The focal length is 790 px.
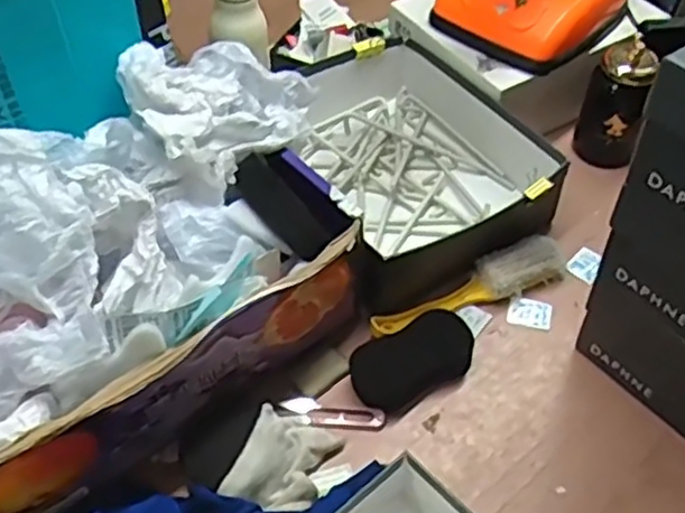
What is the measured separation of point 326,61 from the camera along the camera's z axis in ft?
3.23

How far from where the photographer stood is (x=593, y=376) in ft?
2.54

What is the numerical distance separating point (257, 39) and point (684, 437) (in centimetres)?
59.9

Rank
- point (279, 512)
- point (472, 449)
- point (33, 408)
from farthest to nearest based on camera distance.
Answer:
point (472, 449) → point (279, 512) → point (33, 408)

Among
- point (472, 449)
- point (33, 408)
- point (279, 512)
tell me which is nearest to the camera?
point (33, 408)

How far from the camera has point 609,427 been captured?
2.424ft

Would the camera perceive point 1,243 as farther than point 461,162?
No

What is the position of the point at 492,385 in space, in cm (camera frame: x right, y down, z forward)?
(14.8, 12.7, 77.0)

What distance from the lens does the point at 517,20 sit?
90.1 cm

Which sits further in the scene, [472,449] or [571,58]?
[571,58]

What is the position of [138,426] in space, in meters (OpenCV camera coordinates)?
(-0.172, 0.143, 0.674)

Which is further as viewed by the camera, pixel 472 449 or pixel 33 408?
pixel 472 449

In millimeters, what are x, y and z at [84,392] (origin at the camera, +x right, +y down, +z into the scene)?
(-202, 107, 631)

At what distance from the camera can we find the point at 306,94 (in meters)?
0.79

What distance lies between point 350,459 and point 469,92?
0.46 metres

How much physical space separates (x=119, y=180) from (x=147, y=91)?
3.67 inches

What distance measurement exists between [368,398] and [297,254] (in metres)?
0.15

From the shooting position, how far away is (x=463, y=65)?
923 millimetres

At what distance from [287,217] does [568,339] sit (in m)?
0.31

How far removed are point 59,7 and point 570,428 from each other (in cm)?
59.7

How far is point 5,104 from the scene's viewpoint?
726 mm

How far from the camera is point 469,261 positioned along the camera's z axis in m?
0.83

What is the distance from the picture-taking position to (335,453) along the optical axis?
721 mm
